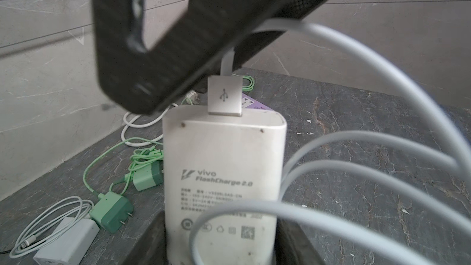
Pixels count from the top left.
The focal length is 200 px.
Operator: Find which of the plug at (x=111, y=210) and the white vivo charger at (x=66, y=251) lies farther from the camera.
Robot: plug
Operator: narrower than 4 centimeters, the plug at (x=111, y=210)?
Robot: no
